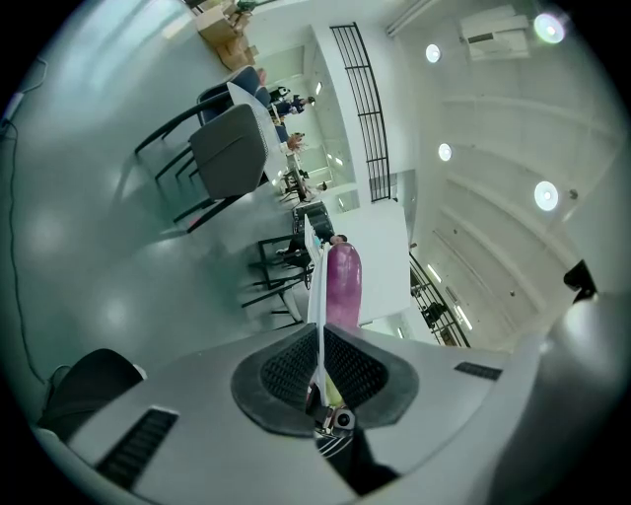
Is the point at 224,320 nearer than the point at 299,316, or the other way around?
the point at 224,320

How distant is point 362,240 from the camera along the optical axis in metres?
3.961

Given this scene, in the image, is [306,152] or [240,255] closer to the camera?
[240,255]

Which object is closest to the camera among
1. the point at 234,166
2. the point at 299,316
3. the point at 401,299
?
the point at 234,166

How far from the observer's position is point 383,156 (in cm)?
430.5

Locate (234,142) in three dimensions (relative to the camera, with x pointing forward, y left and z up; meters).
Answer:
(0.515, 0.362, 0.475)

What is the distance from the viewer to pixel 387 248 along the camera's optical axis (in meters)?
3.532

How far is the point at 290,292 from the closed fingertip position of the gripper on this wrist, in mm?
1274

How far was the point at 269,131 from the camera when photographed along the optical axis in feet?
3.503

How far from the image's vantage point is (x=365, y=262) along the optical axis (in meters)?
3.399

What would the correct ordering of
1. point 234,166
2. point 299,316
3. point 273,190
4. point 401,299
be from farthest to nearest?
point 273,190, point 401,299, point 299,316, point 234,166

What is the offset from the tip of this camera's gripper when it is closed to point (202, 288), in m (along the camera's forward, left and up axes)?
(0.794, 0.834, -0.214)

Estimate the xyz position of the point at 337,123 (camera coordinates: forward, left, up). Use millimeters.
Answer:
(4021, -669, 4224)

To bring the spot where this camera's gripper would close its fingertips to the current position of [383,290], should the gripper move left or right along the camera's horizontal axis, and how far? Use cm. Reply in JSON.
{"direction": "right", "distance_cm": 131.1}

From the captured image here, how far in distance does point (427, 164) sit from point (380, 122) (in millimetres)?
2397

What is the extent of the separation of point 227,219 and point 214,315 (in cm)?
96.2

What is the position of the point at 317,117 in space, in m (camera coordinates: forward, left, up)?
(5.699, -0.026, 6.366)

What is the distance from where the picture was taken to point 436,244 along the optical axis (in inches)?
247.10

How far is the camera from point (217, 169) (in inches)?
23.23

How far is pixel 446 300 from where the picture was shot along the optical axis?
212.34 inches

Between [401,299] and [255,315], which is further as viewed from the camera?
[401,299]

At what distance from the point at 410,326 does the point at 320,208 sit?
423.3cm

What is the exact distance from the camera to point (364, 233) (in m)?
4.134

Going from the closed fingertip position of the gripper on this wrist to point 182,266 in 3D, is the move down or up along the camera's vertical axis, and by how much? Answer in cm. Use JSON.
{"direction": "down", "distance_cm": 4.8}

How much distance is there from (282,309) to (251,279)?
742mm

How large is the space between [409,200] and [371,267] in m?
4.677

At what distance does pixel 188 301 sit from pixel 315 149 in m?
8.526
